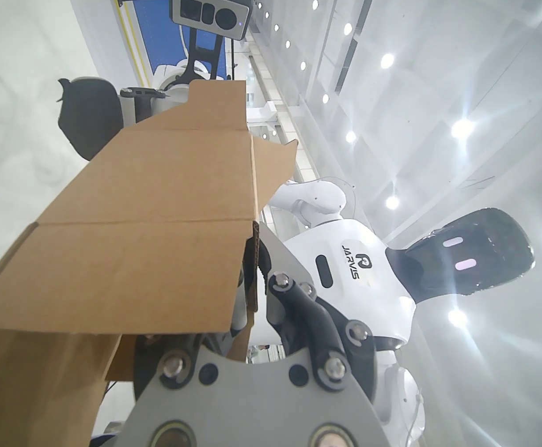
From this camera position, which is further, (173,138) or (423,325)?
(423,325)

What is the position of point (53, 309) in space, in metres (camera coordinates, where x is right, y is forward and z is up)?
(-0.050, 0.042, -0.020)

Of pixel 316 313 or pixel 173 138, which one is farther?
pixel 173 138

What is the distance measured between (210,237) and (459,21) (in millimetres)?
5330

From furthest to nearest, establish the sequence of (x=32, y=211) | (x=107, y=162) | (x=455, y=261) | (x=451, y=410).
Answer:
(x=451, y=410) → (x=455, y=261) → (x=32, y=211) → (x=107, y=162)

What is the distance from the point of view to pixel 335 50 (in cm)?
503.2

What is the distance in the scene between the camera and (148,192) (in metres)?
0.072

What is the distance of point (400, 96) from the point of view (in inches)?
166.67

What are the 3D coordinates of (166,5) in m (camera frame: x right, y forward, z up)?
(-1.062, 1.954, 2.250)

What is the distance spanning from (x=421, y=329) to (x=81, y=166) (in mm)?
5319

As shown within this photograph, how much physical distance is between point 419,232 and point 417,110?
7.575 feet

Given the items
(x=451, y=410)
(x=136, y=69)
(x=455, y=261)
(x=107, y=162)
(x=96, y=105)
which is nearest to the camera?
(x=107, y=162)

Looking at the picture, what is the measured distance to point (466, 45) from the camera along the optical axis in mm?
3142

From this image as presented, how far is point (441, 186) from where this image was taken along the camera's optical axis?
3.919 meters

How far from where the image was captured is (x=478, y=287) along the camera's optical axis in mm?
443

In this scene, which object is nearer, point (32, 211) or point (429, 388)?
point (32, 211)

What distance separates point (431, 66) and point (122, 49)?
15.709 ft

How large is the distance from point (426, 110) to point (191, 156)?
5.209m

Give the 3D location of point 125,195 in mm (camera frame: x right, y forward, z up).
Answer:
(-52, 71, 10)

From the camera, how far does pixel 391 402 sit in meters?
0.342

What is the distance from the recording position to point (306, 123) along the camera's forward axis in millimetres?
6320

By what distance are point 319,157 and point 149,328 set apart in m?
6.388

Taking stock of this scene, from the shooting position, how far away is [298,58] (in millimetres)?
6019
